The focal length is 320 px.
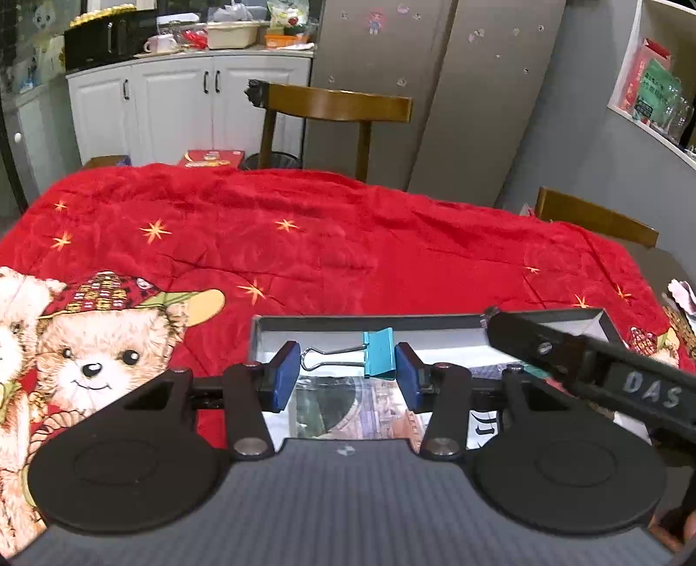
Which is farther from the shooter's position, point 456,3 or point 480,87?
point 480,87

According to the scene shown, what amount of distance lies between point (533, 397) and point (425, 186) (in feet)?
4.486

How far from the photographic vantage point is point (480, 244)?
0.350 m

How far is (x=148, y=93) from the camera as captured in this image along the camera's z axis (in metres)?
1.204

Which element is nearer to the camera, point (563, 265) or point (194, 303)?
point (194, 303)

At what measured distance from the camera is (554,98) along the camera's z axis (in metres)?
1.031

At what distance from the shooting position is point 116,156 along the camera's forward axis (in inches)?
55.51

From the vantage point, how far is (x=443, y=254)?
1.070 feet

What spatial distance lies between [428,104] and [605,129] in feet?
2.294

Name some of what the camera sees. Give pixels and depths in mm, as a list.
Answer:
- blue binder clip (377, 353): 155 mm
- steel fridge (435, 87): 1050 mm
- shallow grey box (322, 323): 202 mm

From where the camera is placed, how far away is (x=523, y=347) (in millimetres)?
120

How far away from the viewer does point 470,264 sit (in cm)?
32.7

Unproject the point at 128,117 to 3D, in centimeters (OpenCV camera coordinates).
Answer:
(-114.1, -81.1, 126.9)

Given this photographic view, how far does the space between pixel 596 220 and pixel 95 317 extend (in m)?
0.898

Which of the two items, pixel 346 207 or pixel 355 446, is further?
pixel 346 207

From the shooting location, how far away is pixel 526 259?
353 millimetres

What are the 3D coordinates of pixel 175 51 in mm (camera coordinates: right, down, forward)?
(-842, -1080, 1143)

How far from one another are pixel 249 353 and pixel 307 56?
4.817ft
